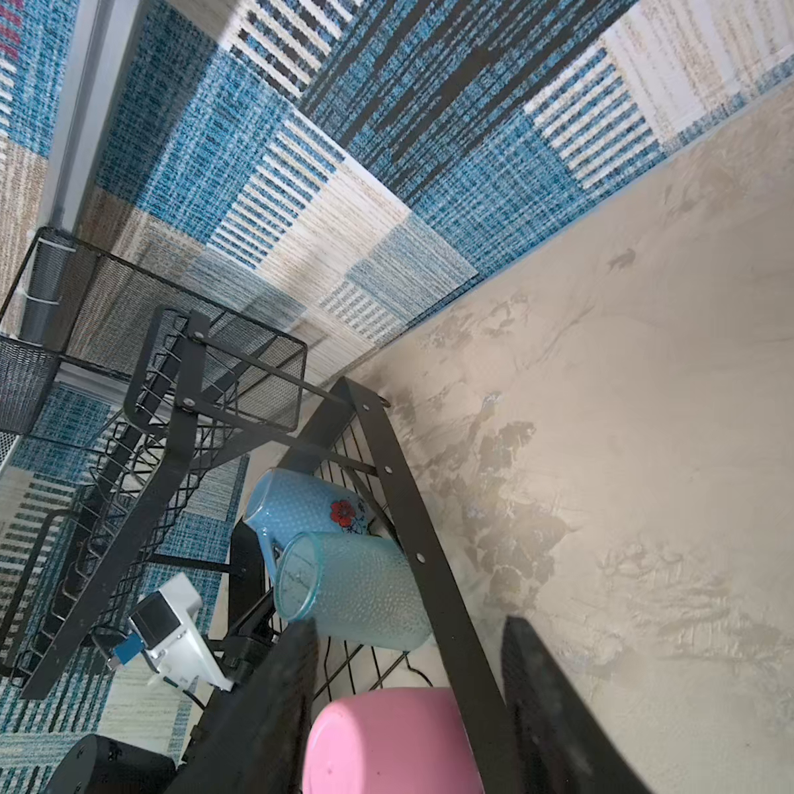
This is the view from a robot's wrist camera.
### gripper moves left: farther from the blue mug at (298, 503)? True or false?
False

### With respect to the opaque pink cup at (386, 737), does the blue mug at (298, 503) appear down or up in the frame?
Up

### State whether the gripper appears to the left or right of the opaque pink cup at (386, 737) in the photo.
Right

### If the gripper picked up the opaque pink cup at (386, 737), would it bring it closer to the camera or farther from the camera to place it at the blue mug at (298, 503)?
Farther

